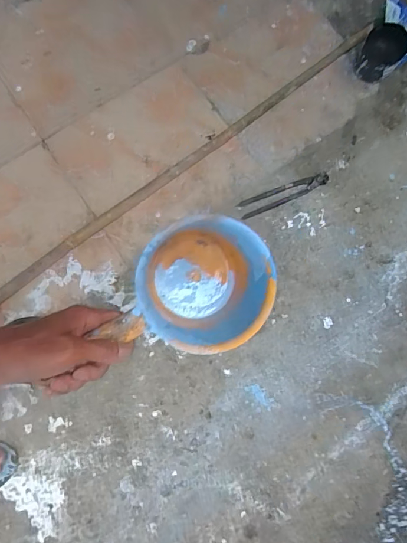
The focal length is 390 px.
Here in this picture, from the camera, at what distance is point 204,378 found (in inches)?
33.20

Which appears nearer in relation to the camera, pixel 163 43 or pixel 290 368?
pixel 290 368

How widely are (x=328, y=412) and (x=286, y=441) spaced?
0.355ft

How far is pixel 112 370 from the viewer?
84.1cm

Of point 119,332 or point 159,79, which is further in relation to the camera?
point 159,79

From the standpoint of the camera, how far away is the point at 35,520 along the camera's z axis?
78.4 cm

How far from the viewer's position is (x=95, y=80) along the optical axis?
39.55 inches

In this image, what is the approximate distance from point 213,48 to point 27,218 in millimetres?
639

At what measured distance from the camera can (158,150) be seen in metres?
0.965

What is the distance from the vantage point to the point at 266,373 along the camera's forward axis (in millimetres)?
849

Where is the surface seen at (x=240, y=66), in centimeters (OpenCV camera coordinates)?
(9.6, -52.7, 100.7)

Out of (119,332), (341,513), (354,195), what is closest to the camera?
(119,332)

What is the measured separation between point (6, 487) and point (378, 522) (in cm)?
76.2

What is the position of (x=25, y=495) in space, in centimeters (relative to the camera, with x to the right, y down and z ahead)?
(-36.5, 45.9, 79.2)

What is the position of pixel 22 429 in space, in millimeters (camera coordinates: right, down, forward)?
(-383, 333, 817)

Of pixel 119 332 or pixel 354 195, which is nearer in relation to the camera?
pixel 119 332

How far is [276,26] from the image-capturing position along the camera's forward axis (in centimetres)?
102.0

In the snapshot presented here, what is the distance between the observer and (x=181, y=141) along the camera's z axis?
3.172 feet

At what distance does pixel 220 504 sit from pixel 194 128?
2.808ft

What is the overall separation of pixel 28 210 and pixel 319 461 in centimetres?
85.8

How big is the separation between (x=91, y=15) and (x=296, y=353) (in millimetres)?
1017

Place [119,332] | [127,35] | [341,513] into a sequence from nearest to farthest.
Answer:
[119,332] < [341,513] < [127,35]

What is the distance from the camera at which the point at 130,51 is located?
1016 mm
